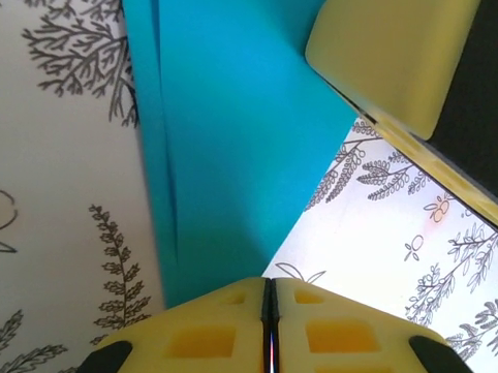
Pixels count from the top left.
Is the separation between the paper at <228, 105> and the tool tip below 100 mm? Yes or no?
yes
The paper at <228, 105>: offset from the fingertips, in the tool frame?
left: 9 mm, up: 43 mm, forward: 9 mm
